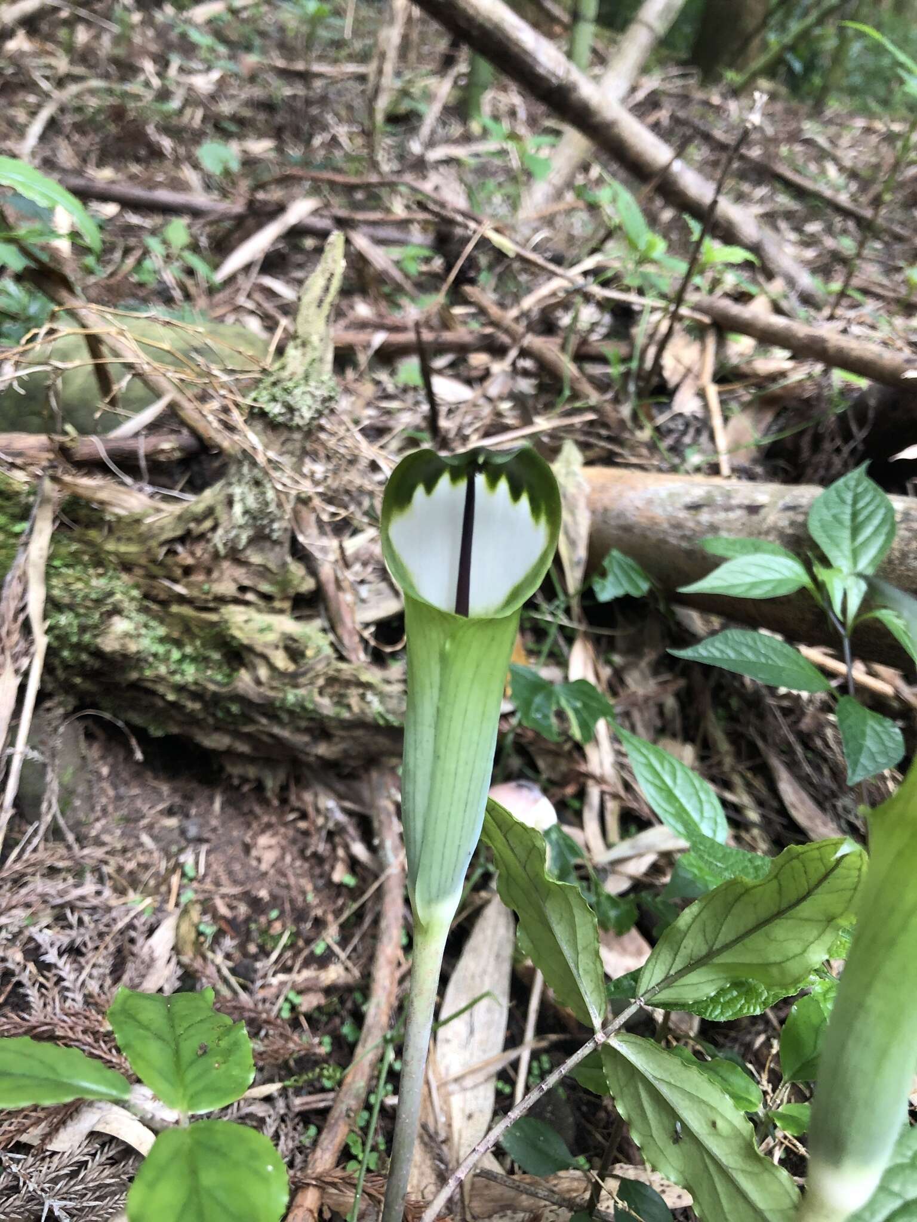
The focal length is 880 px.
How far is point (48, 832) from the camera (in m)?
0.382
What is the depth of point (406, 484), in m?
0.259
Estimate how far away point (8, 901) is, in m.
0.344
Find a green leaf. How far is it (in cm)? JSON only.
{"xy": [549, 915], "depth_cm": 25.9}
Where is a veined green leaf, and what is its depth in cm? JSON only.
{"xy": [757, 930], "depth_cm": 24.0}
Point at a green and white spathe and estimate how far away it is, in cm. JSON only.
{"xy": [459, 637], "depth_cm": 24.1}
